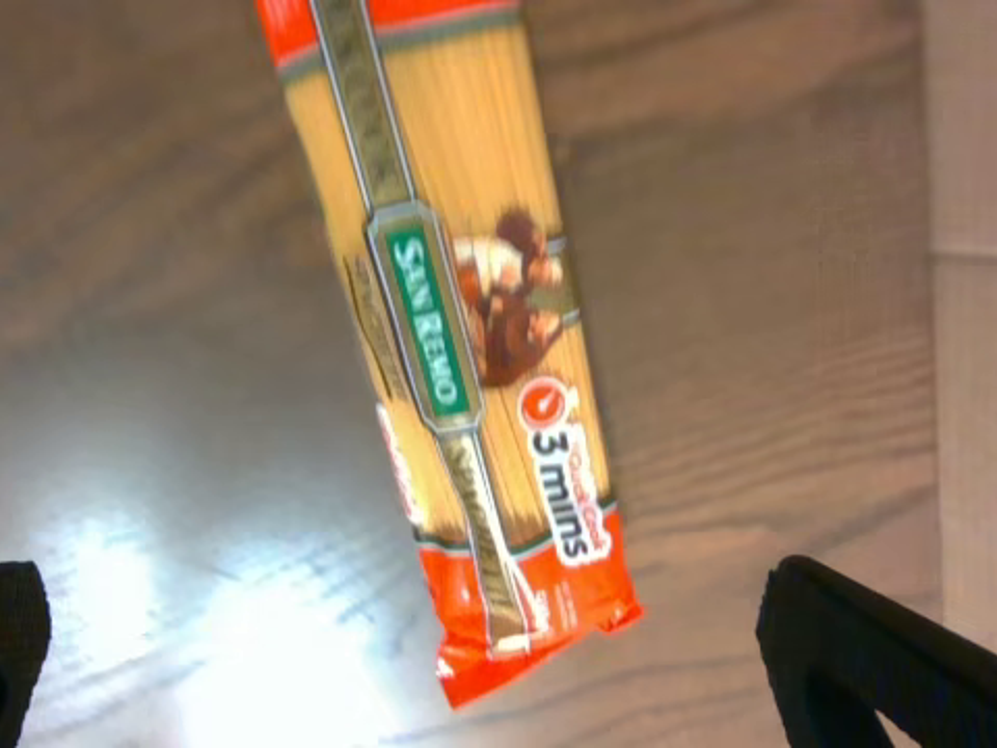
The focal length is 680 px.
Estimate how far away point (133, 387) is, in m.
0.26
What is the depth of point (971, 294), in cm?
28.3
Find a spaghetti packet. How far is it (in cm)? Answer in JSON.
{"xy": [403, 71], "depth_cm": 21.4}
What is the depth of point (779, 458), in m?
0.31
